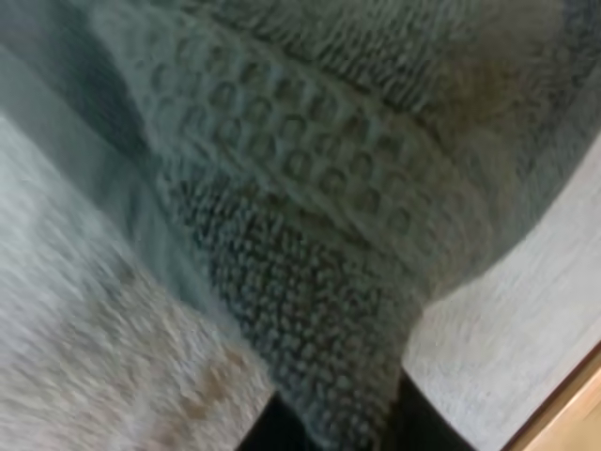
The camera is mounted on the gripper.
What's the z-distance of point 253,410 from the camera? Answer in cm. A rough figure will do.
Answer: Looks like 23 cm.
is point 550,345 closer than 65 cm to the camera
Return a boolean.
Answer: True
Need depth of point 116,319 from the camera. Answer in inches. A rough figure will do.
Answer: Approximately 9 in.
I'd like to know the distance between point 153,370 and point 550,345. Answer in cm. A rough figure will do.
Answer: About 19 cm apart.
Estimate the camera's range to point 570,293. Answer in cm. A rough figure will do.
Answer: Estimated at 27 cm.
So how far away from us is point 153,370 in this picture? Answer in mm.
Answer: Depth: 222 mm.
